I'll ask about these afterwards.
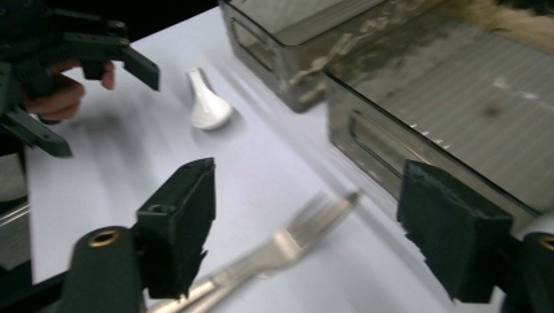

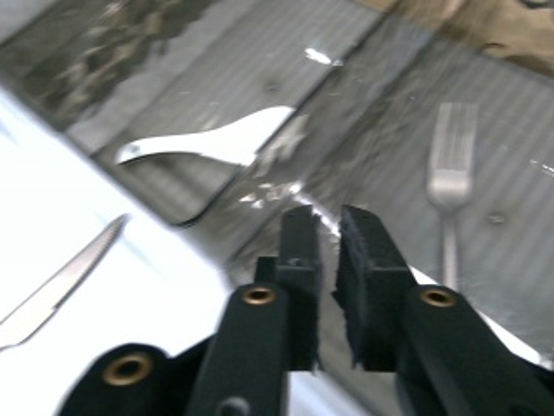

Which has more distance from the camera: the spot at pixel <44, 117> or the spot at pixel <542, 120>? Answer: The spot at pixel <44, 117>
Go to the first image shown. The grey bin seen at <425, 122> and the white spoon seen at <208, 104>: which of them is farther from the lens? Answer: The white spoon
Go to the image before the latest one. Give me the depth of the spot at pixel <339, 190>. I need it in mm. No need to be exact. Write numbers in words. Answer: Two hundred thirty-three millimetres
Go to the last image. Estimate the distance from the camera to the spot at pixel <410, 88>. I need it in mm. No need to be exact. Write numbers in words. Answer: Two hundred sixty-five millimetres
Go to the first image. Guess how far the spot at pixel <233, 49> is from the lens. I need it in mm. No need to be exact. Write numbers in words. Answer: Three hundred fifty-nine millimetres
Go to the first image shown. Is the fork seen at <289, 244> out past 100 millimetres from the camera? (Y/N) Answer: Y
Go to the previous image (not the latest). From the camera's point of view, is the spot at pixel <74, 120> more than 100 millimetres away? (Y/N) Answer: Y
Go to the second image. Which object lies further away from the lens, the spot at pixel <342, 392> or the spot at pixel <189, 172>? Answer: The spot at pixel <189, 172>
